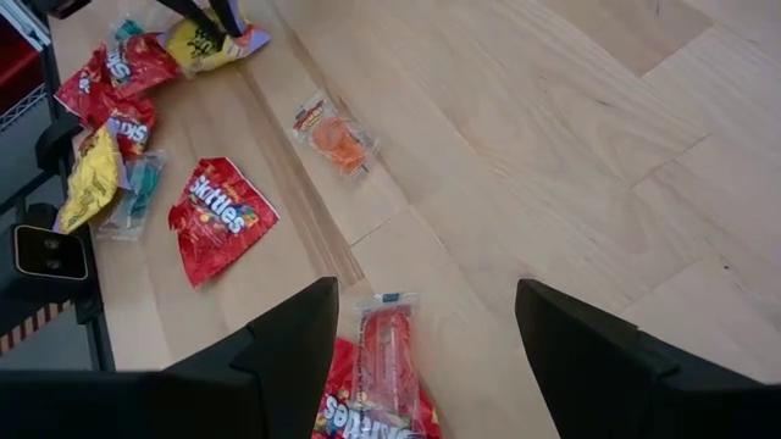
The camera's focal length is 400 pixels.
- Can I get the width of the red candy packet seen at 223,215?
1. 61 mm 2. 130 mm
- 1
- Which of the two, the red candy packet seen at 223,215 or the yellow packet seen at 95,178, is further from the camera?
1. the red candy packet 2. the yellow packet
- 2
